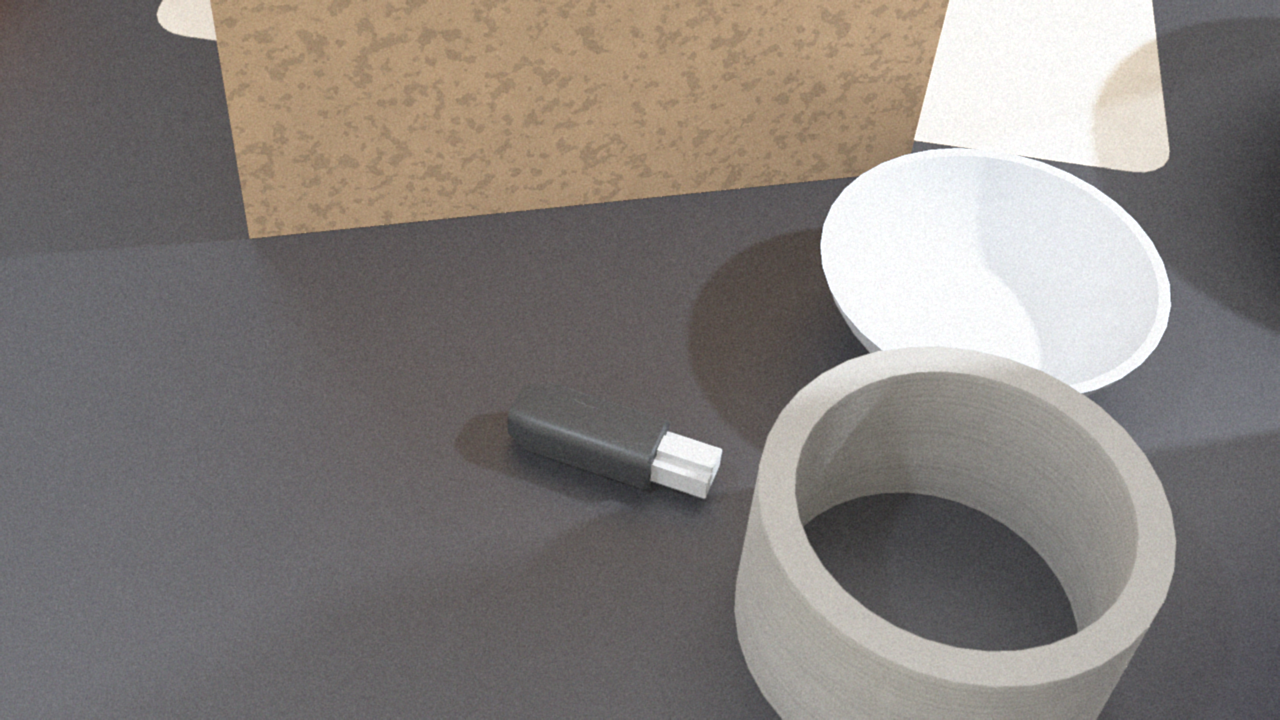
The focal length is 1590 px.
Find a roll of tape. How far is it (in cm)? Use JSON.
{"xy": [979, 461], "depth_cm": 39.8}
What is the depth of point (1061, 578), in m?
0.396
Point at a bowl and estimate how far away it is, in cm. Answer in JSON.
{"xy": [996, 265], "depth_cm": 46.4}
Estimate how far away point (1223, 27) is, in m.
0.556
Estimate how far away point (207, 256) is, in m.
0.452
